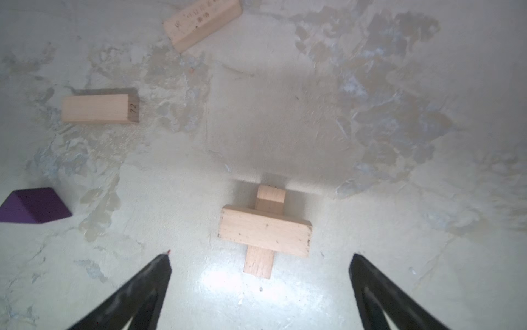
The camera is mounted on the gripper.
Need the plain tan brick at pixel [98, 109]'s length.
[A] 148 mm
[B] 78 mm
B
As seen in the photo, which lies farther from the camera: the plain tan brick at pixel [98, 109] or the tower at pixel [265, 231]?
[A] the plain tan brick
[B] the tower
A
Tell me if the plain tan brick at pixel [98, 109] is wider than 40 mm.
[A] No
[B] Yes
A
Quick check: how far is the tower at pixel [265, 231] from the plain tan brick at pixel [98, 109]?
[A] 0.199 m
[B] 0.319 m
A
